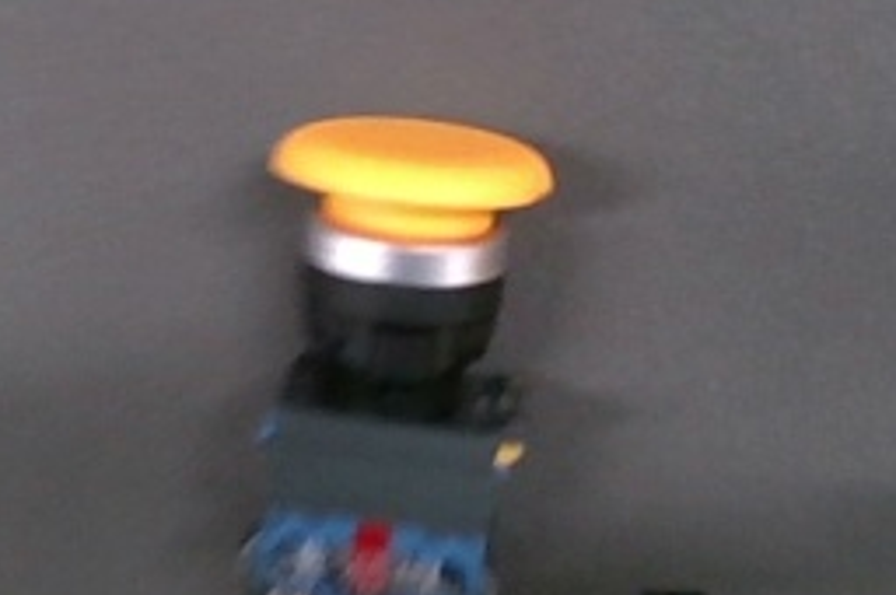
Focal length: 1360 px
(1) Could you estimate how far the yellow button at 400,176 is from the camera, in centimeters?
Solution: 19.0
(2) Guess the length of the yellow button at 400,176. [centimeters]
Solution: 3.8
